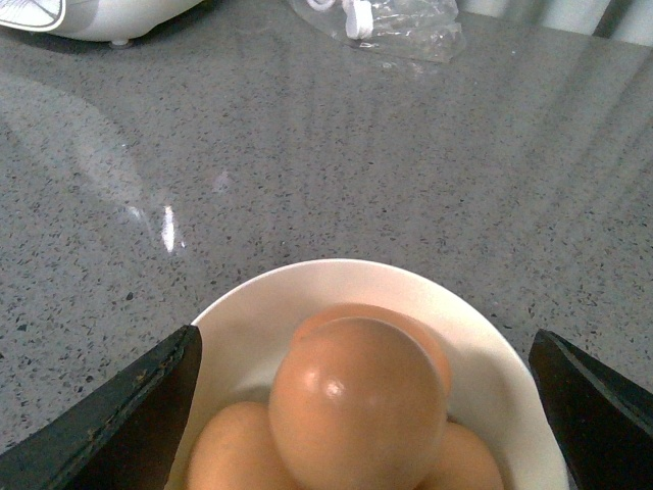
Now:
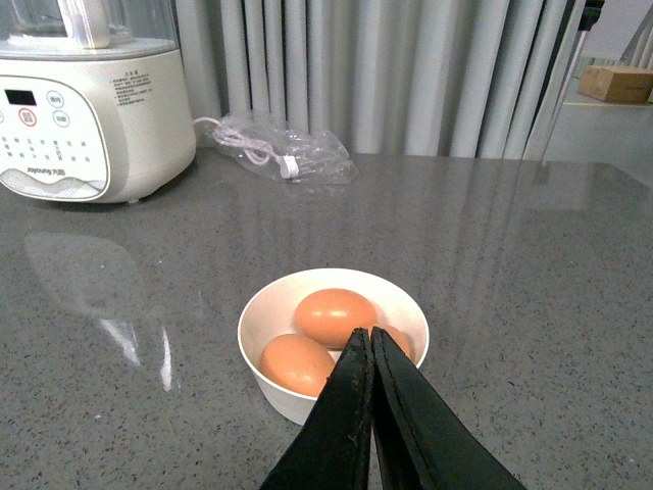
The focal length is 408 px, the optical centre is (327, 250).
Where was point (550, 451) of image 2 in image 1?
out of view
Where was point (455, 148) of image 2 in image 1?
[630, 26]
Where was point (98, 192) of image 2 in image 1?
[53, 19]
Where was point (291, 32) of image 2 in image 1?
out of view
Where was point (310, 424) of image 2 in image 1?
on the gripper
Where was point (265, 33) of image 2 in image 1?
out of view
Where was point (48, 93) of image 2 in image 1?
out of view
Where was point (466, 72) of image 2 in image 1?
out of view
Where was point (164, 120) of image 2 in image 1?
out of view
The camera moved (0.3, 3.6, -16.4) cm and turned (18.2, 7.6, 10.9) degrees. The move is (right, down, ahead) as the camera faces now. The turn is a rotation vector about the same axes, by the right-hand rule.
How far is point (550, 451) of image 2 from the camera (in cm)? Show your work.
In image 1: out of view, so can't triangulate
Depth ≈ 23.6 cm
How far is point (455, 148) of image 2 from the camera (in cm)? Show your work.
In image 1: (630, 26)
Lens distortion: small
Corrected for the turn = (630, 26) rotated by (-18.2, -7.6, -10.9) degrees = (497, 146)
Shift in x = 497 − 455 = 42 px
Pixels from centre = 497 − 327 = 170 px
Depth = (focal length × move right − pixels from centre × move ahead) / shift = (408 × 0.3 − 170 × (-16.4)) / 42 = (122.4 − (-2788)) / 42 = 2910.4 / 42 = 69.3 cm
